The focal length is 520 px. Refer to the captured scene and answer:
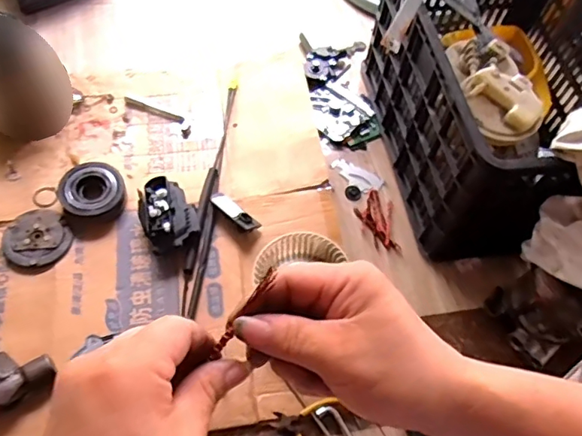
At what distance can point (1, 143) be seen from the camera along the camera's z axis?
0.925m

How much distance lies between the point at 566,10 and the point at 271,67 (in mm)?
550

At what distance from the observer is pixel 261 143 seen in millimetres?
956

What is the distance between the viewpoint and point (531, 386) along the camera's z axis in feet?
0.888

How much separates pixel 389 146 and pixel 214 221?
0.371 m

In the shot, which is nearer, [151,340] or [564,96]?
[151,340]

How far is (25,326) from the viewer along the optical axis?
0.761 m

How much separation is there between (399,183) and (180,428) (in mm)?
779

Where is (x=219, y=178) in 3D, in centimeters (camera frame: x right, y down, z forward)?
(-12.6, -7.0, 91.8)

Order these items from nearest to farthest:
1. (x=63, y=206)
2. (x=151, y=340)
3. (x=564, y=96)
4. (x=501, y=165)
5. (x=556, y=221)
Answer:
1. (x=151, y=340)
2. (x=501, y=165)
3. (x=556, y=221)
4. (x=63, y=206)
5. (x=564, y=96)

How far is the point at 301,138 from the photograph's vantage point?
94.6 centimetres

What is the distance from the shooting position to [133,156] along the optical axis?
3.110ft

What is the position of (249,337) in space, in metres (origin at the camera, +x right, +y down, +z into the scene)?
(-0.022, 0.064, 0.274)

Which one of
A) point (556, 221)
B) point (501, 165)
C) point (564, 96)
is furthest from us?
point (564, 96)

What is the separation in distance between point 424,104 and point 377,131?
20.2cm

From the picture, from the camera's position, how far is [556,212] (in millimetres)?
727

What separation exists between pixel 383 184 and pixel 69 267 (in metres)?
0.557

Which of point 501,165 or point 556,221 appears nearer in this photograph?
point 501,165

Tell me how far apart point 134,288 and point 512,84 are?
637 mm

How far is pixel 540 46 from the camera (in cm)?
101.0

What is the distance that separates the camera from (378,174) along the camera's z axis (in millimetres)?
971

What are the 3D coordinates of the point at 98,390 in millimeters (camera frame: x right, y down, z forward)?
(-83, 74, 221)
